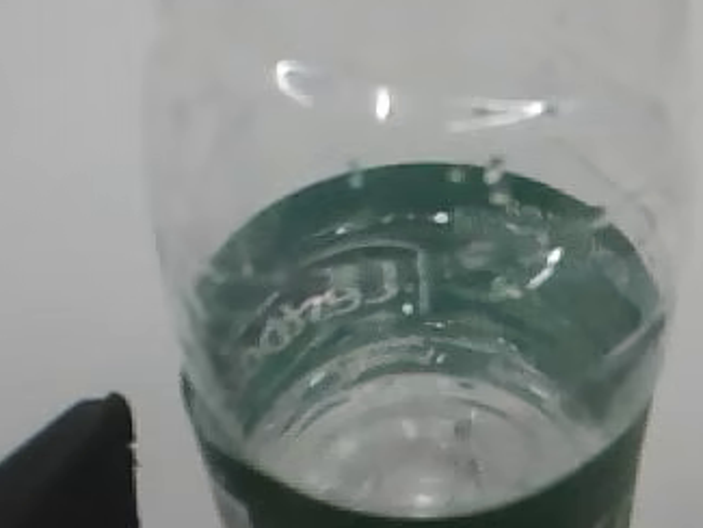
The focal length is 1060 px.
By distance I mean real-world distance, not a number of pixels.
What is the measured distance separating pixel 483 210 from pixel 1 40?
174mm

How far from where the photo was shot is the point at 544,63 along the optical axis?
0.324m

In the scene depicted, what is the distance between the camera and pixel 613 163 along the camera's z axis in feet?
0.932

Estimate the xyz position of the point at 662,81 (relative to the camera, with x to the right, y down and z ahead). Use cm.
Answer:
(9.5, -5.6, 31.4)

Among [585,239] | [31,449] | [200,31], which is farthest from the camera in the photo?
[200,31]

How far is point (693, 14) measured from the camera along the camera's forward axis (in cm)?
34.4

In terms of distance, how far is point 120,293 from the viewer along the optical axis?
0.829 ft

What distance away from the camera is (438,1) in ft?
1.168

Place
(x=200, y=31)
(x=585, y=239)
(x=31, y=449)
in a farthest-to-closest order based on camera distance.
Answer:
(x=200, y=31)
(x=585, y=239)
(x=31, y=449)

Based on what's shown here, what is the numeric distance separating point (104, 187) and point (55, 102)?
0.045 metres

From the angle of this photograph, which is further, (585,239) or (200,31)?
(200,31)

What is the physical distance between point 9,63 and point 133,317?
12.3 centimetres

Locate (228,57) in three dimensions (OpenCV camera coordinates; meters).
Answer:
(-0.038, -0.064, 0.331)

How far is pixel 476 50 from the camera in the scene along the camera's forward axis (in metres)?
0.331

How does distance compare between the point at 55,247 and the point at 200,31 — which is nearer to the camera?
the point at 55,247

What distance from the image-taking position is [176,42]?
0.338 metres

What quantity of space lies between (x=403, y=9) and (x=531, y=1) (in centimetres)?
4.4

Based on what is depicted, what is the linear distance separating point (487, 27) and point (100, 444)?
0.260 meters

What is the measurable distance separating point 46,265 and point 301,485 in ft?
0.544

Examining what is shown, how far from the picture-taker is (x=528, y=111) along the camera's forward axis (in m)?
0.305

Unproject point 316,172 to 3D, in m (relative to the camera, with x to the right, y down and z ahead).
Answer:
(-0.009, -0.025, 0.285)

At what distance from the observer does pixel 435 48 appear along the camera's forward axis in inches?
13.07

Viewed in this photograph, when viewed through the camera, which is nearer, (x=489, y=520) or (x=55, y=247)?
(x=489, y=520)
